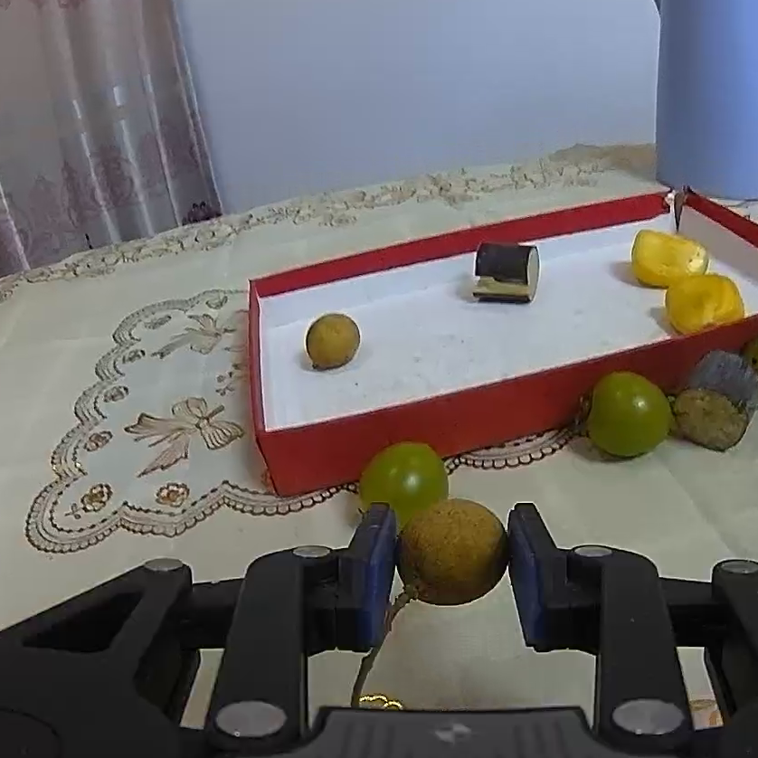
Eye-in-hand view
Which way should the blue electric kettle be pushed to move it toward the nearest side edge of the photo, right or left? right
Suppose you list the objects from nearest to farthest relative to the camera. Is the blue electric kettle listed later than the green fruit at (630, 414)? yes
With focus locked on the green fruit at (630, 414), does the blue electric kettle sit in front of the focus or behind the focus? behind the focus
